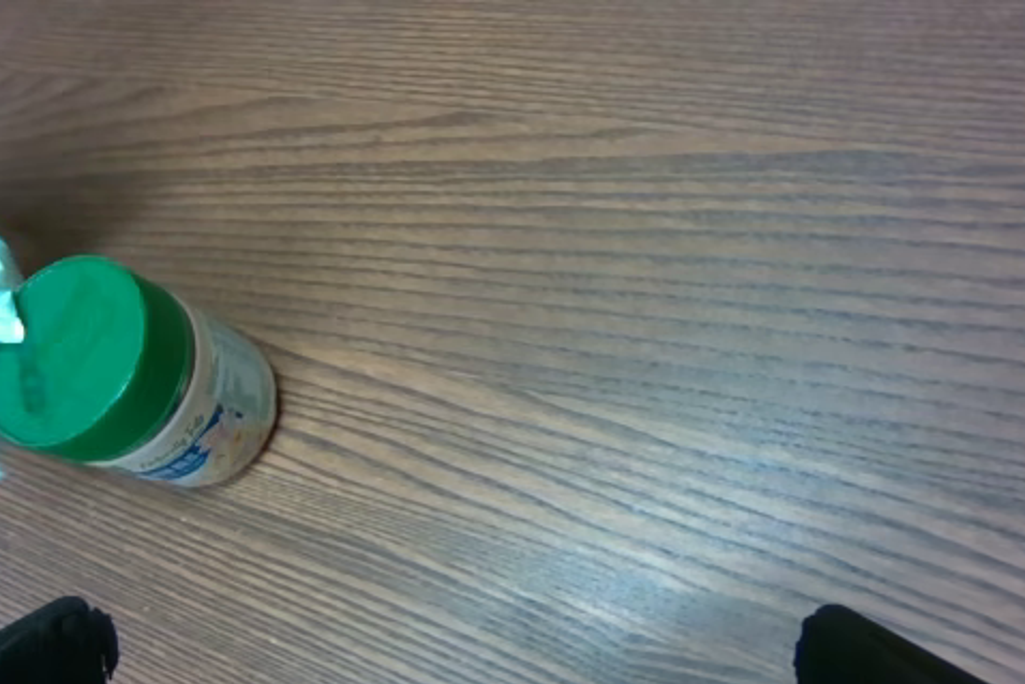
Measured across, the jar comes to 2.4 inches.
Measured end to end, the jar is approximately 3.5 inches.
The scene depth at the jar is 8.4 inches.
